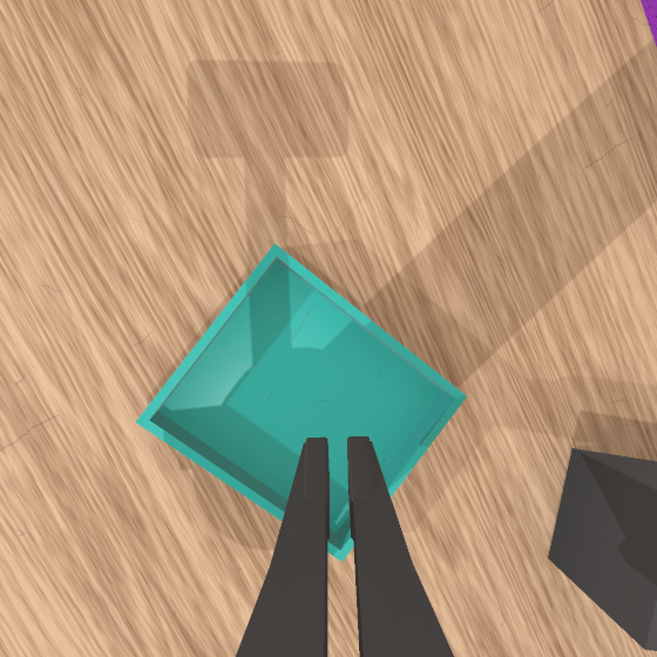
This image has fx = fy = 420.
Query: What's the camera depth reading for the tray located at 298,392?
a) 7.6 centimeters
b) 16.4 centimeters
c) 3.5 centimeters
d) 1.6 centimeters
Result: b)
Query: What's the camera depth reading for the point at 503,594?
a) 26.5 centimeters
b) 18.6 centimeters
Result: b)
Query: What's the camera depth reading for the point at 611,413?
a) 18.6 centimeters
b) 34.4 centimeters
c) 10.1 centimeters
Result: a)
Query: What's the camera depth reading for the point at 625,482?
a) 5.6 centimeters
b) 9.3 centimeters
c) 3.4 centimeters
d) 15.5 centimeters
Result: d)
